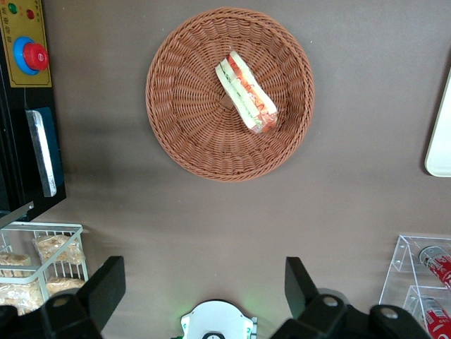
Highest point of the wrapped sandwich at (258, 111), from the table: 0.13m
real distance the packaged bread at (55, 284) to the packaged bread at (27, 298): 0.15m
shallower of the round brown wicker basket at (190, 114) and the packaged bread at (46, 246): the round brown wicker basket
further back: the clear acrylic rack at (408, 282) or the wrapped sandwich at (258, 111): the clear acrylic rack
